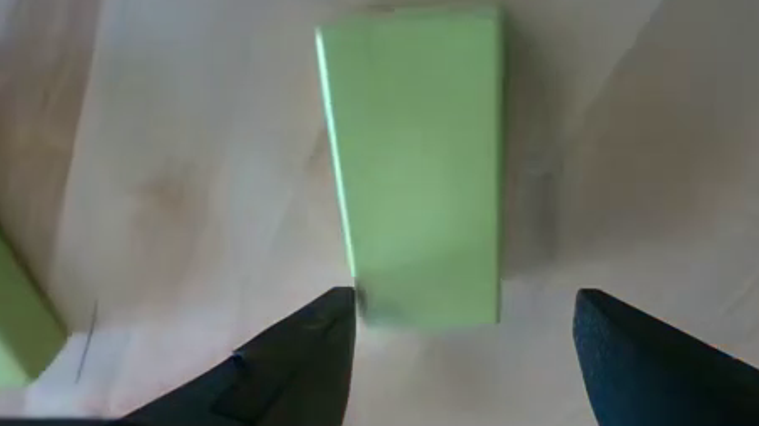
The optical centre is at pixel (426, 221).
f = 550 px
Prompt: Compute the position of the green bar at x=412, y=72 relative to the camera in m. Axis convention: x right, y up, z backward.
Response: -0.002, 0.024, -0.087

